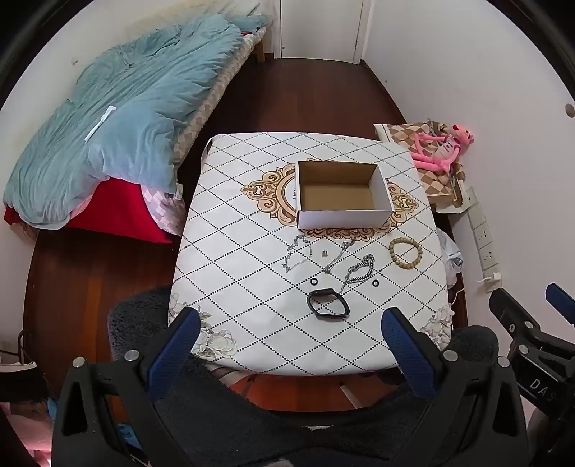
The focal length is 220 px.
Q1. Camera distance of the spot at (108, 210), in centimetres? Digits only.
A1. 56.1

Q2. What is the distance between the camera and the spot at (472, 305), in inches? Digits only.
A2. 26.4

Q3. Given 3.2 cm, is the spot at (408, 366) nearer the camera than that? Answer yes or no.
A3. No.

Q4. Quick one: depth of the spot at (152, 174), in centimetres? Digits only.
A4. 44.4

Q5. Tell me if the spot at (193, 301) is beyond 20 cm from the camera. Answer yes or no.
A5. Yes.

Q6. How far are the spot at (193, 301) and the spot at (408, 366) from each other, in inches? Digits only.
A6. 15.2

